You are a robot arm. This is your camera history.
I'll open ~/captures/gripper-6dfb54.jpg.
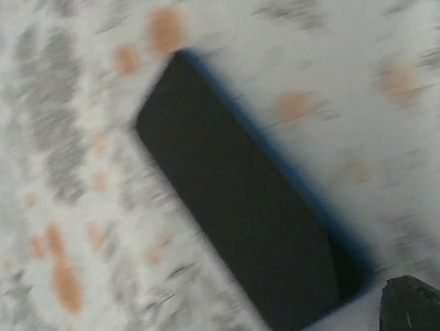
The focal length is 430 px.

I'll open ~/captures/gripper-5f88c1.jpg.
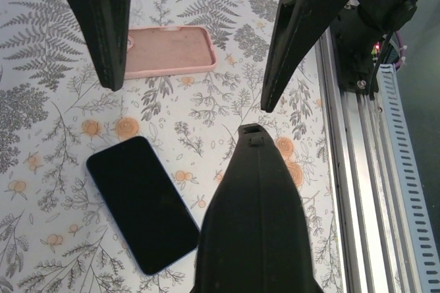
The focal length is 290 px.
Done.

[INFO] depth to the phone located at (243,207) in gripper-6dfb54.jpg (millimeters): 217
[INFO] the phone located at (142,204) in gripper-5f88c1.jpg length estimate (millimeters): 146
